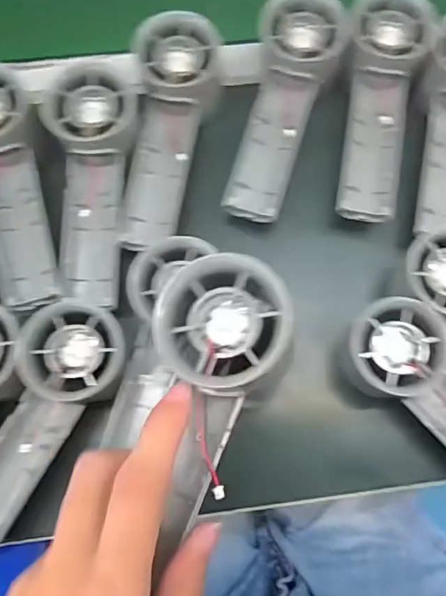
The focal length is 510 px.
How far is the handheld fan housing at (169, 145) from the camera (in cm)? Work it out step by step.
Endpoints: (179, 10), (164, 238)
True size ≈ 15.0 cm
Size in pixels = √((179 − 164)² + (238 − 10)²) = 228 px
Distance from the camera = focal length × true size ÷ size in pixels = 510 × 15.0 ÷ 228 = 33.6 cm
